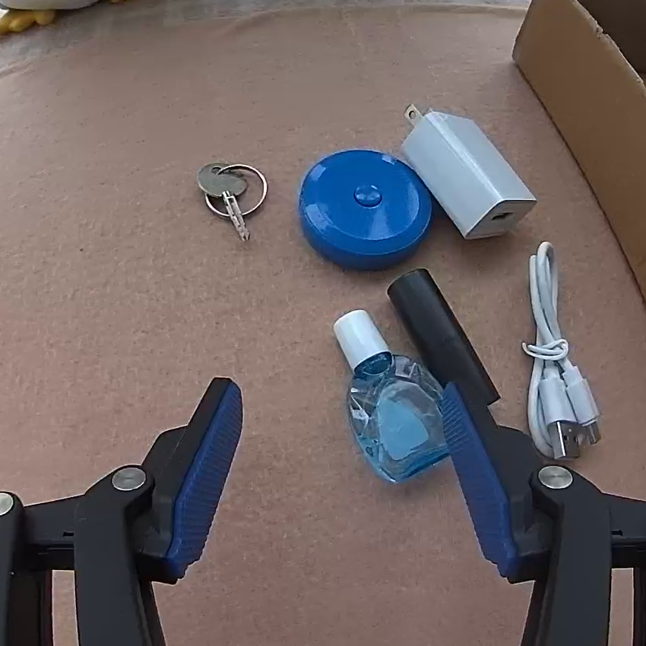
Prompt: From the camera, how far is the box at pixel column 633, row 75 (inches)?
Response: Depth: 5.9 inches.

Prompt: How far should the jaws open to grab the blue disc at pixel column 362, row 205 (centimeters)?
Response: Around 4.8 centimeters, I'd say.

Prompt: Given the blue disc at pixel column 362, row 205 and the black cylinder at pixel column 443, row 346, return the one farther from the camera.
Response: The blue disc, by depth.

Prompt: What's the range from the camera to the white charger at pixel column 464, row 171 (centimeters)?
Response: Its depth is about 15.8 centimeters.

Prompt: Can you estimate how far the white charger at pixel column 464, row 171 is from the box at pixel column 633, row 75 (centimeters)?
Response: approx 8.5 centimeters

